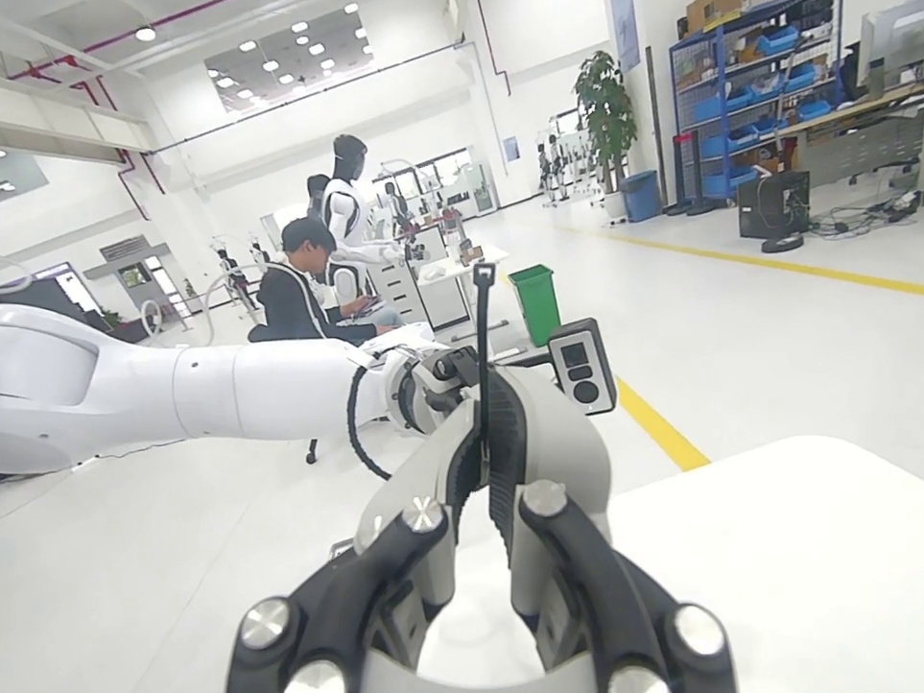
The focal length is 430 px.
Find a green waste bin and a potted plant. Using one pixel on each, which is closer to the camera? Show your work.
Green waste bin: at (536, 297), depth ≈ 261.4 cm
Potted plant: at (604, 107), depth ≈ 456.0 cm
Compare the depths: 261.4 < 456.0
Closer: green waste bin
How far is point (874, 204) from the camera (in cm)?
308.4
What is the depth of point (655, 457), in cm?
155.6
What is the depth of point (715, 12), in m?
3.609
